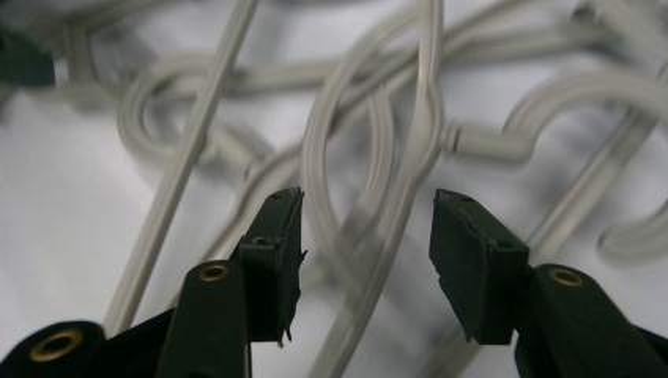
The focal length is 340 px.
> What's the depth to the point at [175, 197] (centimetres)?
Approximately 16.1 cm.
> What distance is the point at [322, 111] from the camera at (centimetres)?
Estimated at 14.6 cm.
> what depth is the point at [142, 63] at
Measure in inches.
I'd say 7.7 in.
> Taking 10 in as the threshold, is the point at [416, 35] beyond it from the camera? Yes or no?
No.
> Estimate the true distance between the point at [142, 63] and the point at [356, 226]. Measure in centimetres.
Looks like 16.0 cm.
